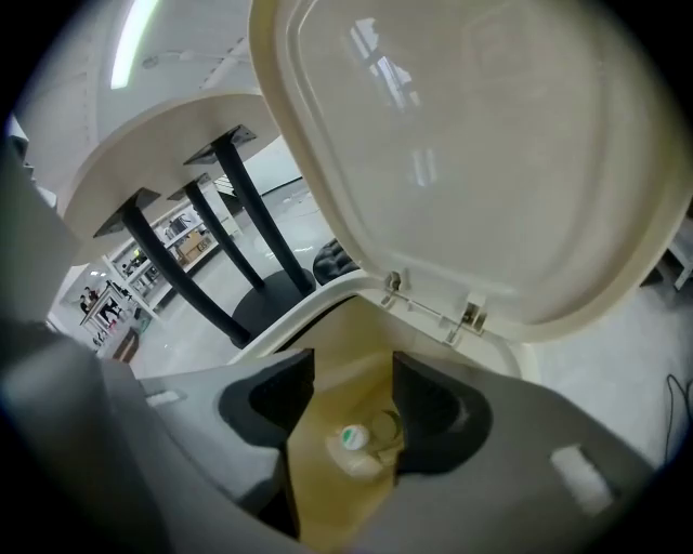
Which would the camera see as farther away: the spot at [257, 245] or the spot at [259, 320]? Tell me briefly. Farther: the spot at [257, 245]
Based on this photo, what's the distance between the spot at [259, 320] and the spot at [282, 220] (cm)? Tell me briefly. Roughly 175.1 centimetres.
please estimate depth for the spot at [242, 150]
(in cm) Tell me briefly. I'd say 58.8 centimetres.
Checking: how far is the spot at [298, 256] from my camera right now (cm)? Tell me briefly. It's about 107.7 centimetres away.
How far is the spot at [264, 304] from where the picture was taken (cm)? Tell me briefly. Around 79.8 centimetres.
